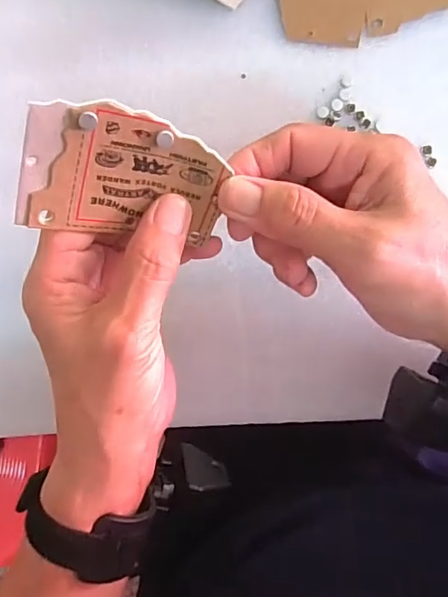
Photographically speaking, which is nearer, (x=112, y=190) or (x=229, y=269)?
(x=112, y=190)

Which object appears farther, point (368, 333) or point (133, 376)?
point (368, 333)

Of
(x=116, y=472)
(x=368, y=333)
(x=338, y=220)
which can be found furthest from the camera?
(x=368, y=333)

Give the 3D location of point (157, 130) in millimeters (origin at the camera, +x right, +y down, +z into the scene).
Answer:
(-26, -66, 189)

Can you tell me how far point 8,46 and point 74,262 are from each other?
7.25 inches

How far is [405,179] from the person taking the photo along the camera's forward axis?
0.648 ft

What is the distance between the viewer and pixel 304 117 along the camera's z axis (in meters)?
0.292

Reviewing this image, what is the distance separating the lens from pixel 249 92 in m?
0.295

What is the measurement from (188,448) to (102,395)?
0.106 metres

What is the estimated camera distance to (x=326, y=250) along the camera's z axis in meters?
0.198

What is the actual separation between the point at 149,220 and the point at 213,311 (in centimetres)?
10.6

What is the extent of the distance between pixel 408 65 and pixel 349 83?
34mm

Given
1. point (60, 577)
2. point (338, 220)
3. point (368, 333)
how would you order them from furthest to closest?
point (368, 333) → point (60, 577) → point (338, 220)

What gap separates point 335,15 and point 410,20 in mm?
43

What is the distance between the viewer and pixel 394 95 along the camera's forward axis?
290 mm

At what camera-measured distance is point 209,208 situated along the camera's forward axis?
21.5cm

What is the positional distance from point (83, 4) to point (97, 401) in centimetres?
24.4

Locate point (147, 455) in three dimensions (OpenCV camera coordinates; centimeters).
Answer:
(-3.6, 7.2, 23.4)

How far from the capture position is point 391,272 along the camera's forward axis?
0.193m

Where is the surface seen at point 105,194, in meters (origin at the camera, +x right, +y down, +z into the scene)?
(-0.049, -0.043, 0.201)

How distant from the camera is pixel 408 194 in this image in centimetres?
19.7

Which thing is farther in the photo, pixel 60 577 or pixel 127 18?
pixel 127 18

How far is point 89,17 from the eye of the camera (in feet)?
0.959
